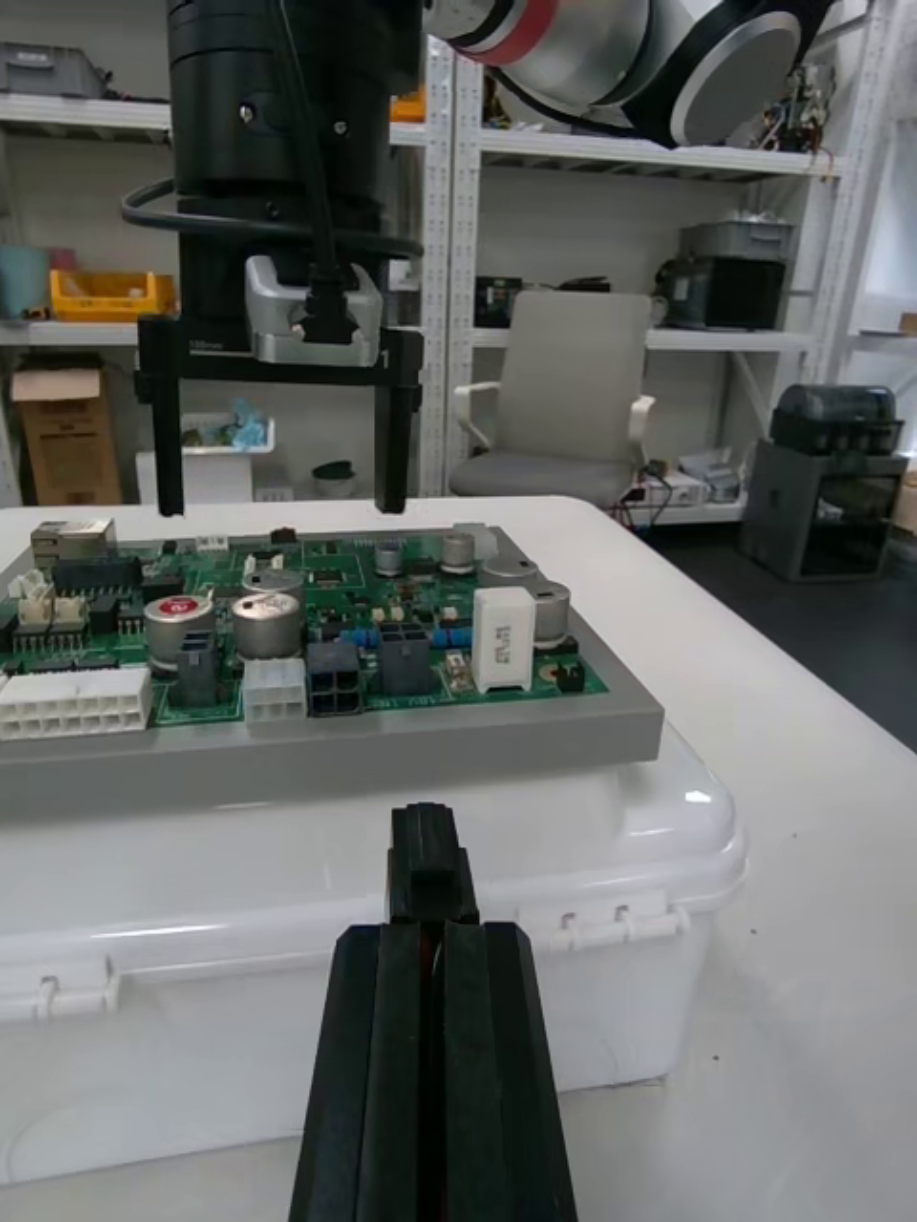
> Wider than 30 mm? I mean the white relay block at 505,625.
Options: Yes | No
No
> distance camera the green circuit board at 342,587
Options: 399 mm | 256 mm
256 mm
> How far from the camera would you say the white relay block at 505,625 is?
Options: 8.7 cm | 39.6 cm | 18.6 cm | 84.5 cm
18.6 cm
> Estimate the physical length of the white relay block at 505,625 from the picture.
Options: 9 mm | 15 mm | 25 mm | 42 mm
25 mm
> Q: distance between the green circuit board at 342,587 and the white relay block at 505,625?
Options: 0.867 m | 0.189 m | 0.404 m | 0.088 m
0.088 m
